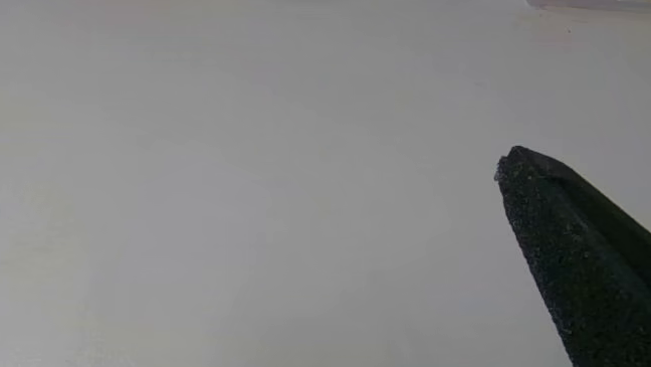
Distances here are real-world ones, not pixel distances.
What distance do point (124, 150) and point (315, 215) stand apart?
99 millimetres

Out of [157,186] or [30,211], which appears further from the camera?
[157,186]

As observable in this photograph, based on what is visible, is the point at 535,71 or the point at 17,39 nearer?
the point at 17,39

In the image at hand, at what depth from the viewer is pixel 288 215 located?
0.975 ft

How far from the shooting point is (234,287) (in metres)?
0.262

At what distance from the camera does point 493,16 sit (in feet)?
1.528

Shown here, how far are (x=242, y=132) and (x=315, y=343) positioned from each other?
12.7cm

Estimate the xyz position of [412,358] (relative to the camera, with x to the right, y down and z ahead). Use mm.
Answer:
(31, 66, 254)

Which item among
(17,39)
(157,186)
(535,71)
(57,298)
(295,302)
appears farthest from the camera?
(535,71)

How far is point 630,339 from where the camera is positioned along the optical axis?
0.091m

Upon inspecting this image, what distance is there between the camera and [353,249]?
289mm

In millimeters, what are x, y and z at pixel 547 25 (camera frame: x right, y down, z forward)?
(142, -104, 467)

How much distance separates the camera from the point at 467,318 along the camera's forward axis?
0.275 m

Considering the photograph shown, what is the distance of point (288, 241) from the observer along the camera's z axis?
0.286 metres

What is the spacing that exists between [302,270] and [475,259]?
77 millimetres

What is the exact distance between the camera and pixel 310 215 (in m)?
0.300

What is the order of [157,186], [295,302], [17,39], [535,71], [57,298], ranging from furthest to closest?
[535,71], [17,39], [157,186], [295,302], [57,298]

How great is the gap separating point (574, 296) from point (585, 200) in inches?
0.60

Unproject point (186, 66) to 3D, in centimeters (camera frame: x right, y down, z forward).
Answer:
(-8.1, -6.7, 36.8)

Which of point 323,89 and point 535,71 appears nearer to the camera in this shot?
point 323,89

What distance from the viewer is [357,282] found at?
0.906 feet

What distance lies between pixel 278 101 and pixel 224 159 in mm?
59

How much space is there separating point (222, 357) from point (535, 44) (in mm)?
309
